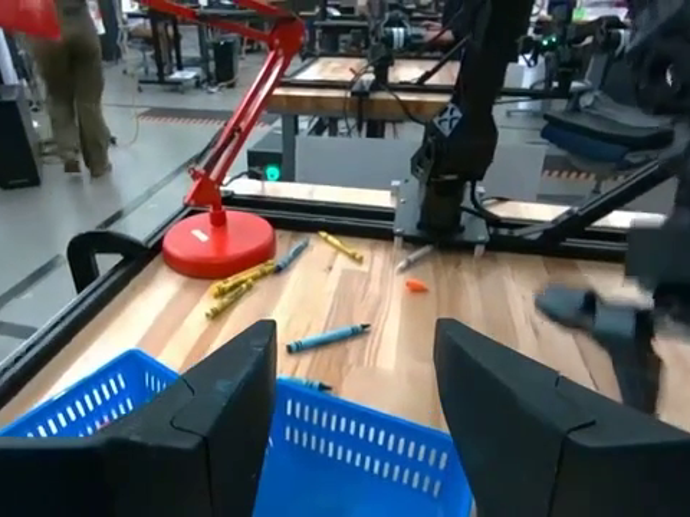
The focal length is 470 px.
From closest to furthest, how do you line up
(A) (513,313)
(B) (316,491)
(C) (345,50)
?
(B) (316,491)
(A) (513,313)
(C) (345,50)

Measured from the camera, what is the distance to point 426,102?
1546mm

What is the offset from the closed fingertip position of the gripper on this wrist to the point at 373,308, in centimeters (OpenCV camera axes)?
(2.7, 3.5, 41.1)

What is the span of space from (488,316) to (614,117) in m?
2.29

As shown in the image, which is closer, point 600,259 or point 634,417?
point 634,417

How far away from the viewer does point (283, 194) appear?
78.2 centimetres

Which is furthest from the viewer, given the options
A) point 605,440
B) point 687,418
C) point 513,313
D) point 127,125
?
point 127,125

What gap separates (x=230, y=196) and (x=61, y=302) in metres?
1.60

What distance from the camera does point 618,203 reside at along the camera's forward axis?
0.58m

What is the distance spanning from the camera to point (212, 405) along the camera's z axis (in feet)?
0.21

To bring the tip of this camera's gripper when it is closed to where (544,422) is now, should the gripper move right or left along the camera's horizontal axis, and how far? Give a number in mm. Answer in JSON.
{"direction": "right", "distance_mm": 24}

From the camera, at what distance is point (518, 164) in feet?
5.13

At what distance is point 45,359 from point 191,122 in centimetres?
449.7

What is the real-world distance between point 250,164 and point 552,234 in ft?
6.11

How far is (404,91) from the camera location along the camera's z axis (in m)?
1.62

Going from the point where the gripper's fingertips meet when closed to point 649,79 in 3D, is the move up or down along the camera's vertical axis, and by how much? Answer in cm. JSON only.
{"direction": "up", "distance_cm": 13.1}

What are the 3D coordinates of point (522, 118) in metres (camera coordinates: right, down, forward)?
(0.942, -0.747, 2.543)

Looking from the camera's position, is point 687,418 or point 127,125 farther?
point 127,125

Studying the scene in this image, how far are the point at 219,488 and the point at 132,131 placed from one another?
4.78 metres

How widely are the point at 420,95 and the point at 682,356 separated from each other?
130.1 cm

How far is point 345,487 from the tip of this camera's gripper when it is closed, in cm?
26.0

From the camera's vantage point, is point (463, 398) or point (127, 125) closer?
point (463, 398)

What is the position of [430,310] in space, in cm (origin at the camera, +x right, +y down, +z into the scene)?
(9.3, 5.8, 52.0)

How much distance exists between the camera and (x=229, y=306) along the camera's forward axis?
0.51 meters

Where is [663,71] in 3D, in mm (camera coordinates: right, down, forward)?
(190, -112, 289)

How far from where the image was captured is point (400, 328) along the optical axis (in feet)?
1.61

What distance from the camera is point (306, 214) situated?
0.69 m
